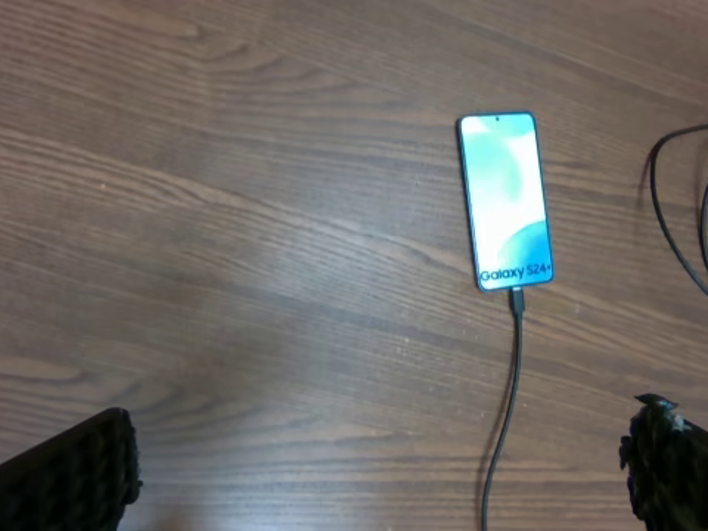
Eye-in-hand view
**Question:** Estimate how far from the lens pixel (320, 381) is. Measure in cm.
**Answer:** about 40.0 centimeters

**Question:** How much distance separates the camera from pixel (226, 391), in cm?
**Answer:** about 38.6 centimeters

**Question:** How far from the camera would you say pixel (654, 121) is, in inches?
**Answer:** about 18.4 inches

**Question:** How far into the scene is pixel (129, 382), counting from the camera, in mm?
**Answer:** about 372 millimeters

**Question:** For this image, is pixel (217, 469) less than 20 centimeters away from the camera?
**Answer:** nope

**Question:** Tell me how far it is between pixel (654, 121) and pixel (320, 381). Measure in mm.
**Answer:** about 413 millimeters

